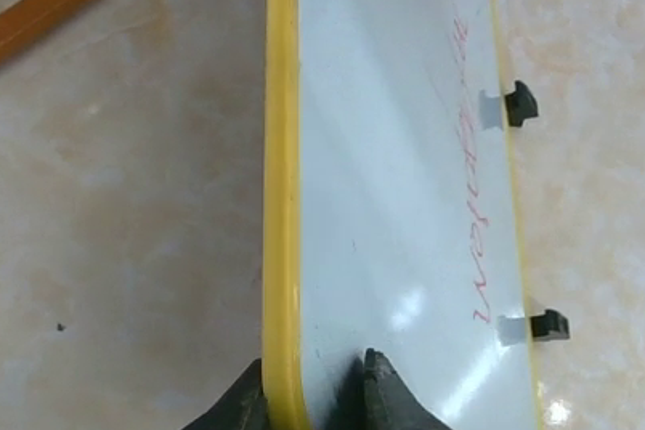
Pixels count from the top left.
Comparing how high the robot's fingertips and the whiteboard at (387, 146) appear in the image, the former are lower.
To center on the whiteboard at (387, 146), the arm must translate right.
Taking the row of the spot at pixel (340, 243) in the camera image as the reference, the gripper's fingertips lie below it.
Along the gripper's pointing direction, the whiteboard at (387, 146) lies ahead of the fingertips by 8 cm.
